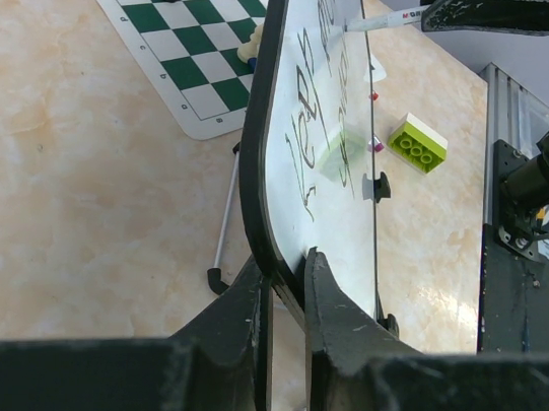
(1) L/R offset to the board at x=183, y=37 from the tips?
1) right by 11cm
2) left by 11cm
Solution: 2
(2) Quick one: fingertip distance to the white marker?
1) 22cm
2) 44cm
Solution: 1
(3) Project the fingertip-to-board at x=183, y=37 vector onto the approach axis: how long is it?
1) 18cm
2) 35cm
3) 67cm
4) 129cm
Solution: 2
(4) how far forward along the approach axis is the whiteboard at x=307, y=204 relative to the finger tips
I need it in centimetres. Round it.
Solution: 2cm
